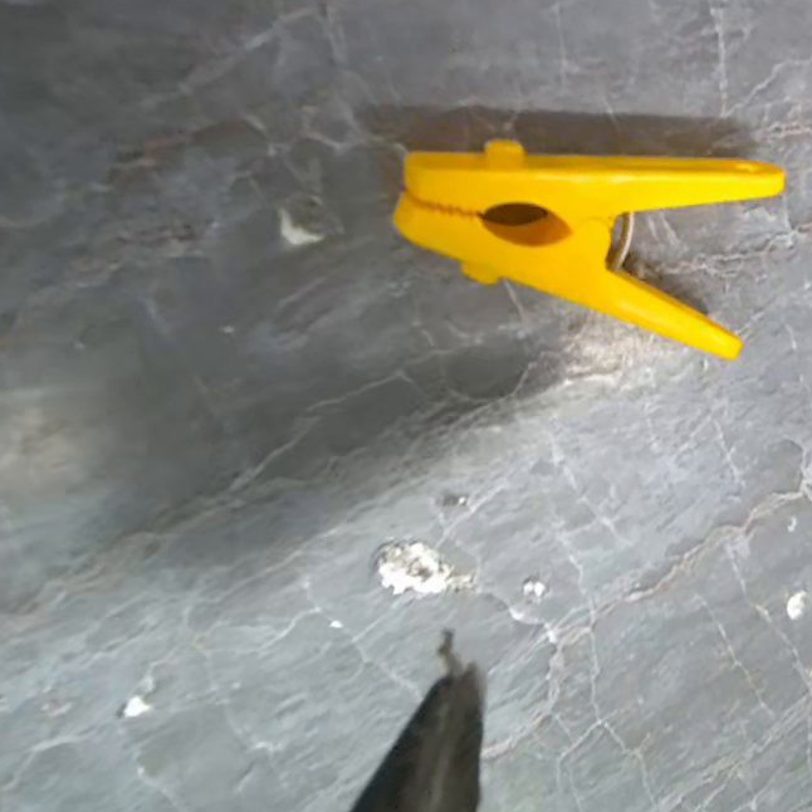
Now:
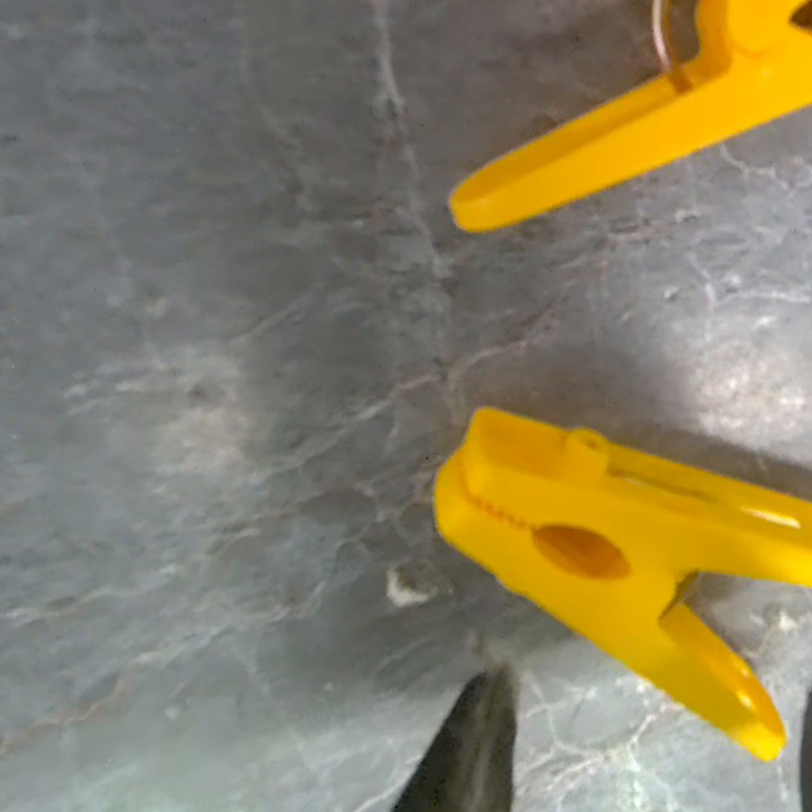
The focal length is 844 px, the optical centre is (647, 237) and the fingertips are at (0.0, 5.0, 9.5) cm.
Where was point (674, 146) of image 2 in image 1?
out of view
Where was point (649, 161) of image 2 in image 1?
out of view
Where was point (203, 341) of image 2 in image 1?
out of view
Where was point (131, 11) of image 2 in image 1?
out of view
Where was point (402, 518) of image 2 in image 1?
[292, 154]
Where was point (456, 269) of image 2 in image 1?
out of view
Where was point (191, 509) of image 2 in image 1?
[85, 135]
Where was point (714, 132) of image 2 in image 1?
out of view
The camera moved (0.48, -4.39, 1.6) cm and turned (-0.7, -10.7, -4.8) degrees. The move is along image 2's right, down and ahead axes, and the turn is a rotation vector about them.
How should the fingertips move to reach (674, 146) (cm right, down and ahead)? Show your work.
Match in image 1: out of view, so can't triangulate
Estimated depth ≈ 7.8 cm
Right of the camera = (x - centre x) * depth / focal length = (674 - 647) * 7.8 / 844 = 0.2 cm
Down from the camera = (y - centre y) * depth / focal length = (146 - 237) * 7.8 / 844 = -0.8 cm
Offset = (right, down, depth) - fingertips = (0.2, -0.8, 7.8) - (0.0, 5.0, 9.5) = (0.2, -5.8, -1.7) cm
Would the fingertips close on that exact spot? no
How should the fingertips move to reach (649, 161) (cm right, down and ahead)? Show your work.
Match in image 1: out of view, so can't triangulate
Estimated depth ≈ 7.8 cm
Right of the camera = (x - centre x) * depth / focal length = (649 - 647) * 7.8 / 844 = 0.0 cm
Down from the camera = (y - centre y) * depth / focal length = (161 - 237) * 7.8 / 844 = -0.7 cm
Offset = (right, down, depth) - fingertips = (0.0, -0.7, 7.8) - (0.0, 5.0, 9.5) = (0.0, -5.7, -1.7) cm
Would the fingertips close on that exact spot? no
